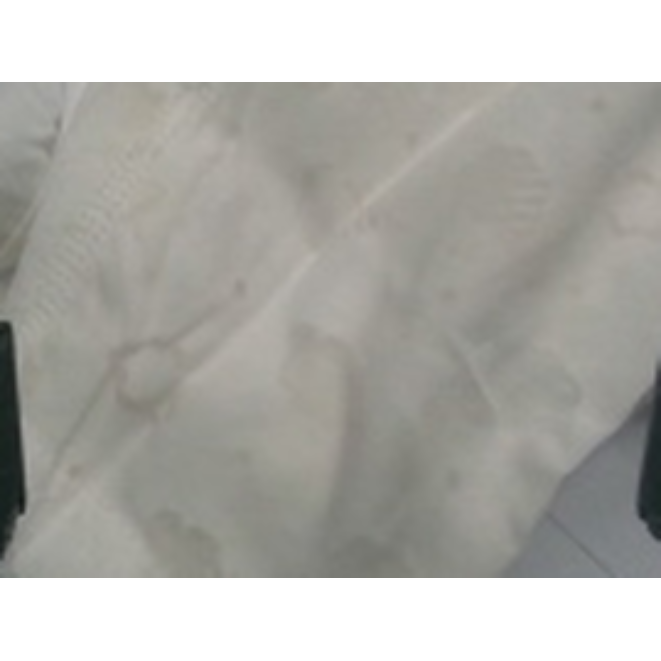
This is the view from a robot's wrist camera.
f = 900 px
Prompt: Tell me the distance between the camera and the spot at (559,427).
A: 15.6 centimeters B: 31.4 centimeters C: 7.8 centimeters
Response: A

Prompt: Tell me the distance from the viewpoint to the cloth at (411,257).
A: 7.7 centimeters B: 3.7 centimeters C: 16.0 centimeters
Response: C

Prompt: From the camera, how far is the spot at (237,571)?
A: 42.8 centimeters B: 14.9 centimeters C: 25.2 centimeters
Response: B

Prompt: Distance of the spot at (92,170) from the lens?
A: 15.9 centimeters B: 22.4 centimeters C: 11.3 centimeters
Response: A

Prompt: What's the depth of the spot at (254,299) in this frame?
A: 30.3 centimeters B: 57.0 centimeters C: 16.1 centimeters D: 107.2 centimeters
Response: C

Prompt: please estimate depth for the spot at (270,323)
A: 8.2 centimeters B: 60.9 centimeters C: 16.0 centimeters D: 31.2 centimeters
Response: C

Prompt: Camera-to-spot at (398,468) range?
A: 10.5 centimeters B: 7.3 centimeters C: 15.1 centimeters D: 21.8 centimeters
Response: C

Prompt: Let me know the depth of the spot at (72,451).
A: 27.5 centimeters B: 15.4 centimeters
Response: B

